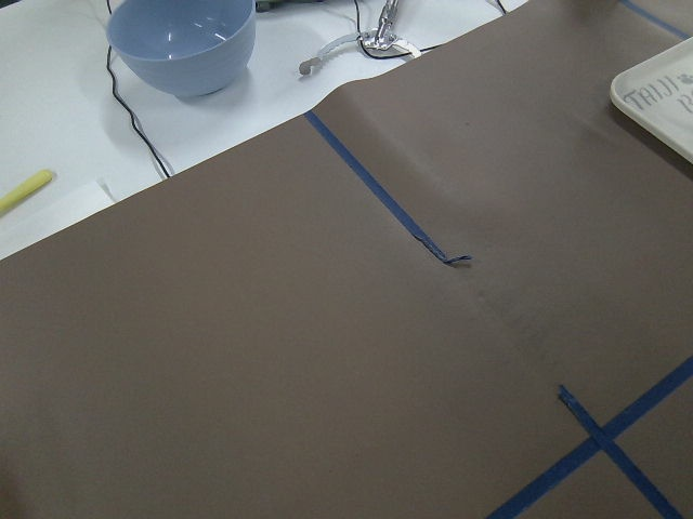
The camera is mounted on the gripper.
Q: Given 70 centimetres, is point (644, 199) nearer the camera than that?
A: Yes.
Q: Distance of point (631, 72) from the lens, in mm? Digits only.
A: 511
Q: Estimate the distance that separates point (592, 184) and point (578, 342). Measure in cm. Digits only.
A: 15.8
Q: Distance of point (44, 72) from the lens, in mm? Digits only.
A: 746
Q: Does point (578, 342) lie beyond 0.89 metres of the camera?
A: No.
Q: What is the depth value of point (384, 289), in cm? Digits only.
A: 41.0
